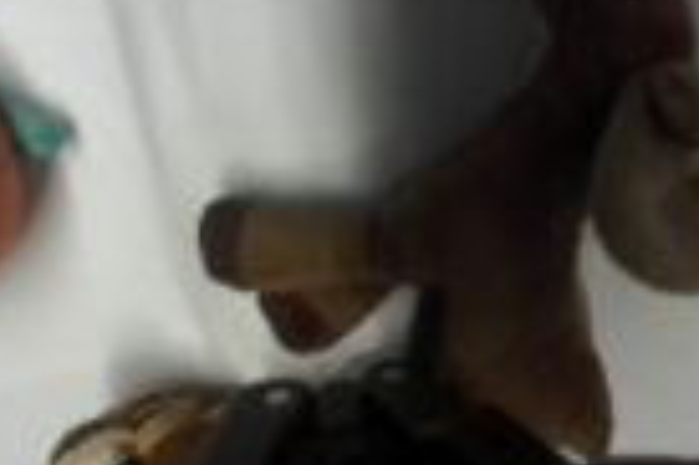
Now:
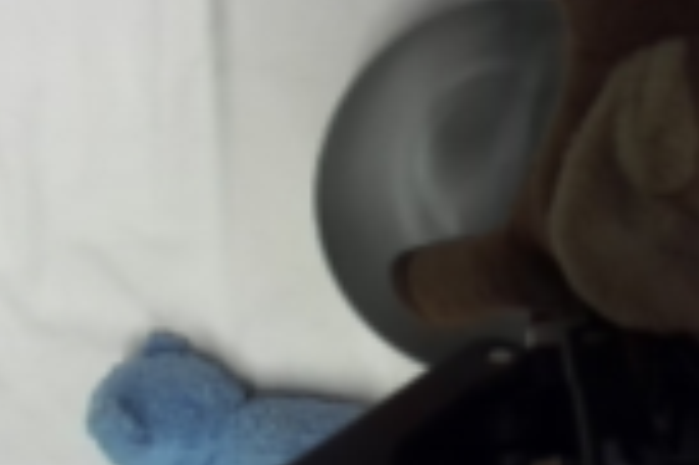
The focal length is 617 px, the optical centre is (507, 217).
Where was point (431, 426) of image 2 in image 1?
on the gripper
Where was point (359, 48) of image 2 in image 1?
out of view
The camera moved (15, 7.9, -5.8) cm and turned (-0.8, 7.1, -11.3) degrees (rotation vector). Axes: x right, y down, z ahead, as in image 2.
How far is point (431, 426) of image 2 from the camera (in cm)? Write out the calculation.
Same point in image 1: it moves with the camera, so can't triangulate
Depth ≈ 9.4 cm
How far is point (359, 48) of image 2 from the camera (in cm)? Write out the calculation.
Same point in image 1: out of view, so can't triangulate
Depth ≈ 30.0 cm
